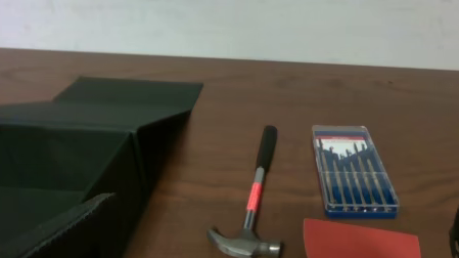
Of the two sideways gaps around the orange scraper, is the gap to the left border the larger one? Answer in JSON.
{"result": "yes"}
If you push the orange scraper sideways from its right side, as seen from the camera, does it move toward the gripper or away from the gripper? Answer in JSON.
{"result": "toward the gripper"}
